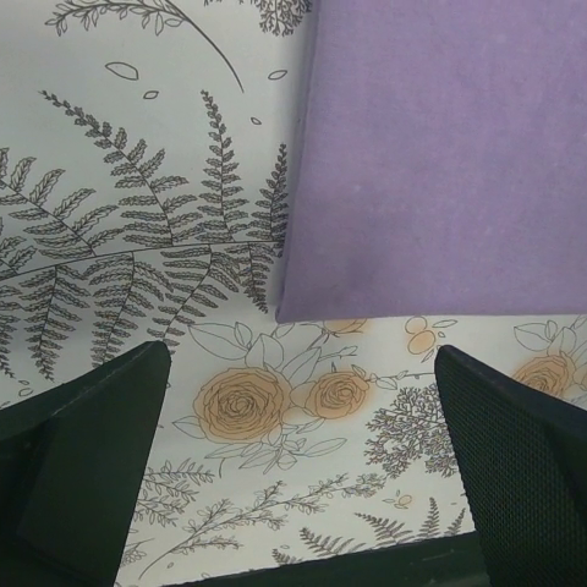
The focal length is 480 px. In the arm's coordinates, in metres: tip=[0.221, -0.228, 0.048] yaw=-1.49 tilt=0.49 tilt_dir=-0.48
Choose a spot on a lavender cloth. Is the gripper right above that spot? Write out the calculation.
Lavender cloth: at (503, 158)
Spot straight below the gripper: (277, 314)
Error right in the picture ≈ 0.085 m
Error up in the picture ≈ 0.050 m
Picture right, in the arm's axes = (cos(yaw), sin(yaw)) = (cos(-1.49), sin(-1.49)) = (0.081, -0.997)
Picture up, in the arm's axes = (-sin(yaw), cos(yaw)) = (0.997, 0.081)
Move = error right × picture right + error up × picture up = 0.085 × (0.081, -0.997) + 0.050 × (0.997, 0.081) = (0.057, -0.081) m
Goal = tip + move = (0.221, -0.228) + (0.057, -0.081) = (0.278, -0.309) m
Distance to move = √(0.057² + (-0.081)²) = 0.099 m
Lined up (within 0.02 m)? 0.099 ≥ 0.02, so no
